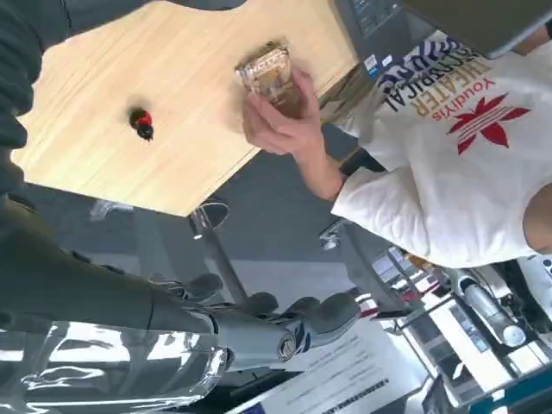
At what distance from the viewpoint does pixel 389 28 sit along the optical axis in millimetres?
481

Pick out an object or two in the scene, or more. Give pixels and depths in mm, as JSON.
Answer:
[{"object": "card", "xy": [272, 77], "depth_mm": 453}]

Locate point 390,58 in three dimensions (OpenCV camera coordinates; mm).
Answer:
(164, -214, 537)

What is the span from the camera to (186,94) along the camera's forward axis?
16.34 inches

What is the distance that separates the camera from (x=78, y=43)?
31.1 centimetres

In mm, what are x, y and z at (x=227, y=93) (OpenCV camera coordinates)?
(-58, -135, 445)

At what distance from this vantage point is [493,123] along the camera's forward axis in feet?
2.258

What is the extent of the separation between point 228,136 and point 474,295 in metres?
1.310

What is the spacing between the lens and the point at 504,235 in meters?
0.653

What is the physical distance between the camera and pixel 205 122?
466mm

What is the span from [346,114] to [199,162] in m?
0.455

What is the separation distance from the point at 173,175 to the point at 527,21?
1.390ft

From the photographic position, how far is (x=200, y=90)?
16.56 inches

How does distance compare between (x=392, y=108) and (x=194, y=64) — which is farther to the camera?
(x=392, y=108)

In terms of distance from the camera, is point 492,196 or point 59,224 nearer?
point 492,196

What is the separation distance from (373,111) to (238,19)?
0.509 meters

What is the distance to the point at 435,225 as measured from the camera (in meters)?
0.682

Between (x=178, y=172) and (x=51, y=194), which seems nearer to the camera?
(x=178, y=172)
